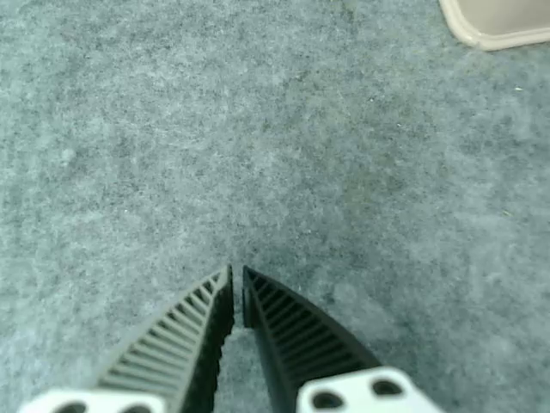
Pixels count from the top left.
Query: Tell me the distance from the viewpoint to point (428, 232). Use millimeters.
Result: Somewhere near 147 mm.
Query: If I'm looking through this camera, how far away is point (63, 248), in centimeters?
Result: Its depth is about 13.8 cm.
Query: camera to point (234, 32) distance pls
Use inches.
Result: It's 6.3 in away.
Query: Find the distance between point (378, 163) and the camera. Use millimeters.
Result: The depth is 151 mm.
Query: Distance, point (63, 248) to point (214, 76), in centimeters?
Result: ~8.5 cm
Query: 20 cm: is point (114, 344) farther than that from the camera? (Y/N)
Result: N.
